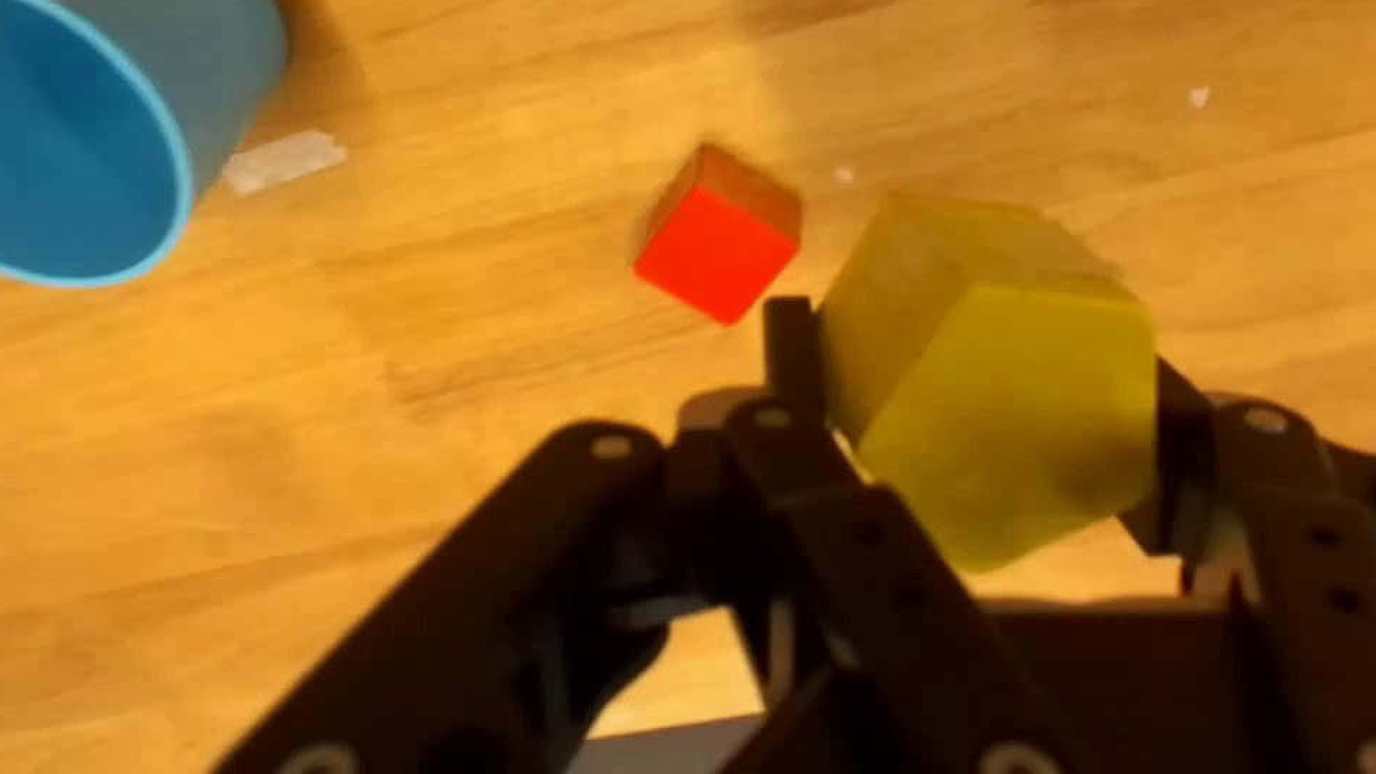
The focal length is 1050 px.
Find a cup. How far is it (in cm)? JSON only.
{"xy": [158, 23], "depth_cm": 25.1}
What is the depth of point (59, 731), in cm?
50.6
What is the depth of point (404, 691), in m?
0.083
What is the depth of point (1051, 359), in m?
0.128
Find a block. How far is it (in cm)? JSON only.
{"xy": [1018, 409], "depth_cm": 13.1}
